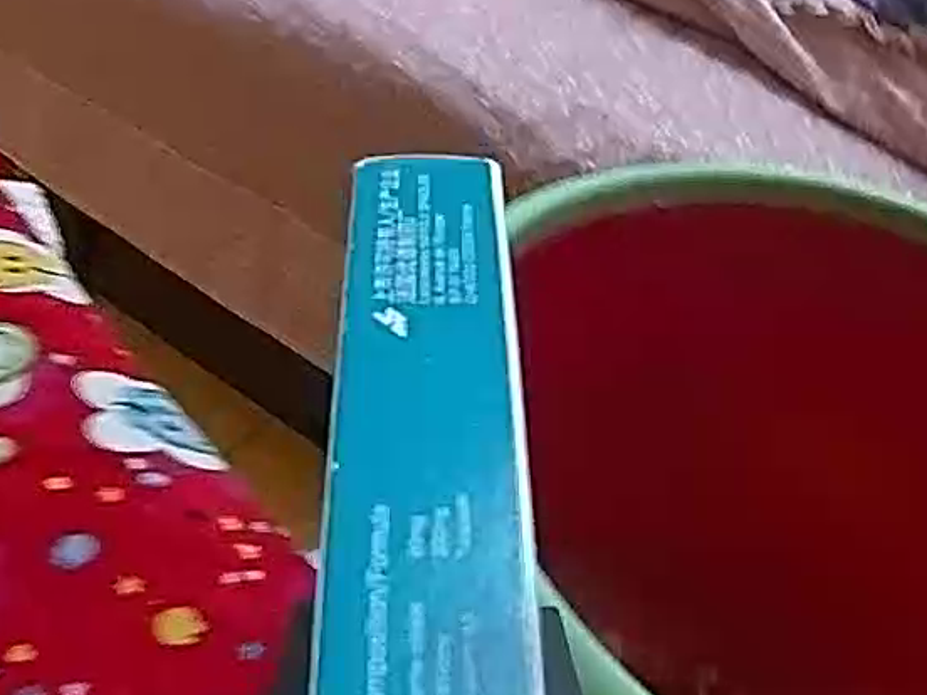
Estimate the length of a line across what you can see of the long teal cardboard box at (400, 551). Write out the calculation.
Actual size ≈ 1.8 cm
Endpoints: (322, 547), (532, 559)
Size in pixels = √((532 − 322)² + (559 − 547)²) = 210 px
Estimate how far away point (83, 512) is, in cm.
21.8
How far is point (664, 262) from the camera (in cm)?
33.9
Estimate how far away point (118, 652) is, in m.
0.196
